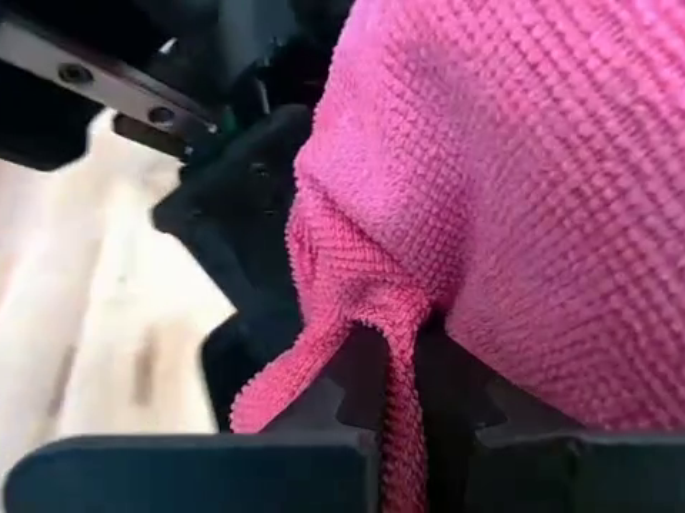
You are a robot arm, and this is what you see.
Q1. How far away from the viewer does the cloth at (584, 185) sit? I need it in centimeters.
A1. About 7.3 cm.

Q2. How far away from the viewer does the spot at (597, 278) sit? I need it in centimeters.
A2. About 7.6 cm.

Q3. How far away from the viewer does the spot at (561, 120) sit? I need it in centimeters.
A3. About 7.2 cm.

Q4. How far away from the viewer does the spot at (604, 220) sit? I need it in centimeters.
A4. About 7.3 cm.

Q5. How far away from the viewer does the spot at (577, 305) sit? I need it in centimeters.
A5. About 7.8 cm.

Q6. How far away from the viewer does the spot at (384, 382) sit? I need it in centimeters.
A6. About 7.1 cm.

